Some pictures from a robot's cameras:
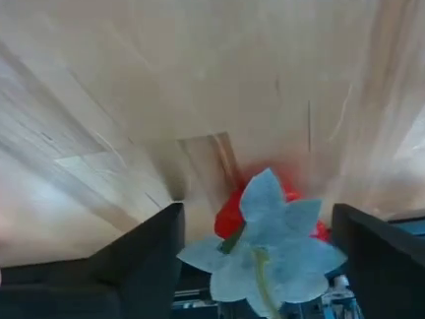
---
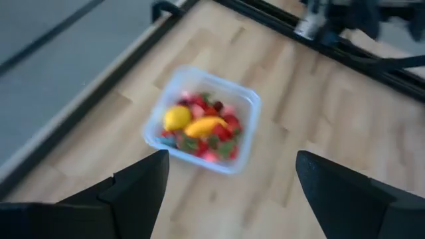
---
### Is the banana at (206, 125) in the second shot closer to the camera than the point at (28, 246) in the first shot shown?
no

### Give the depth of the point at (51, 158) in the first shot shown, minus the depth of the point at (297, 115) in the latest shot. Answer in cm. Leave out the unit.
-44.9

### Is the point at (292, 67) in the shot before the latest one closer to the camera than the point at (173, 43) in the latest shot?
yes

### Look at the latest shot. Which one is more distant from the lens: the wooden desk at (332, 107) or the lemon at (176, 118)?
wooden desk

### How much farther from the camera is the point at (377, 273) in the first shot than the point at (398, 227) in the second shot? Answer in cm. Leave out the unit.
2.2

